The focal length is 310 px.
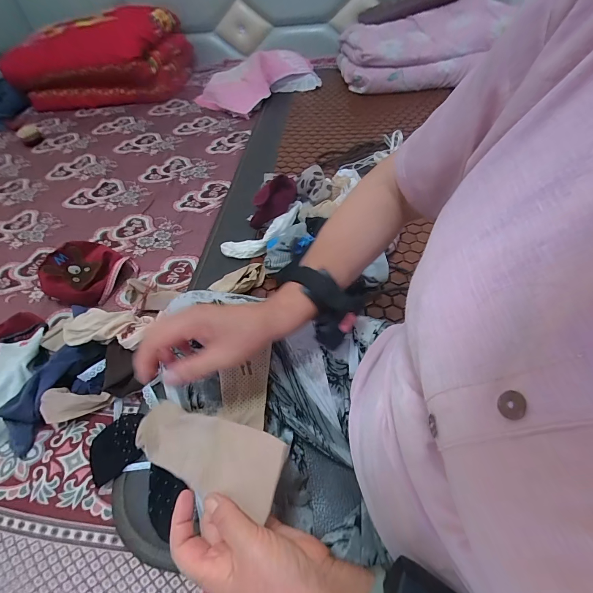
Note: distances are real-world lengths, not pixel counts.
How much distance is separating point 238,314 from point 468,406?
0.693 feet

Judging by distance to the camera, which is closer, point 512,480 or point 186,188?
point 512,480

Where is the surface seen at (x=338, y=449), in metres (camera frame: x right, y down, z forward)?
(0.051, 0.186, 0.381)

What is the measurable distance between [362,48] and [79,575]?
156.2 centimetres

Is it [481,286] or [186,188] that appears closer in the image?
[481,286]

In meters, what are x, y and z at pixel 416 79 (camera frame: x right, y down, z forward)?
(0.433, -0.784, 1.137)

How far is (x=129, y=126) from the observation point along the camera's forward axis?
4.149 ft

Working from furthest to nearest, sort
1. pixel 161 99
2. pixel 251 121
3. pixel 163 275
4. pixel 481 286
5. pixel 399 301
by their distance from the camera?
pixel 161 99 > pixel 251 121 > pixel 163 275 > pixel 399 301 > pixel 481 286

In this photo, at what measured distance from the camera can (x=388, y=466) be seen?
0.858ft

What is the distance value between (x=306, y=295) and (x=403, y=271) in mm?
354

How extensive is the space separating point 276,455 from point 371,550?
0.408 feet

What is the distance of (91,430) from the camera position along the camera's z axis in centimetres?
46.8

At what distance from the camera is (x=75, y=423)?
0.48m

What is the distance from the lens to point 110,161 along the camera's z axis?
1065 millimetres

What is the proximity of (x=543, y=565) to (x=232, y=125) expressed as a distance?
4.344ft

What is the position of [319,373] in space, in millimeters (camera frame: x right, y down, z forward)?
(28, 94, 386)

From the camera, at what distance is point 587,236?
132mm

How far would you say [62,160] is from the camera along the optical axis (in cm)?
109.5

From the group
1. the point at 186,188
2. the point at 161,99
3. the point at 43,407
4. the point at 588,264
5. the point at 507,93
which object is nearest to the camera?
the point at 588,264

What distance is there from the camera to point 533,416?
0.439ft

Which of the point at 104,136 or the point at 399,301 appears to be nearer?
the point at 399,301

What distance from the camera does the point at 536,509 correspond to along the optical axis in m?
0.12

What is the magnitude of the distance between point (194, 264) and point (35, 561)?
50.8cm
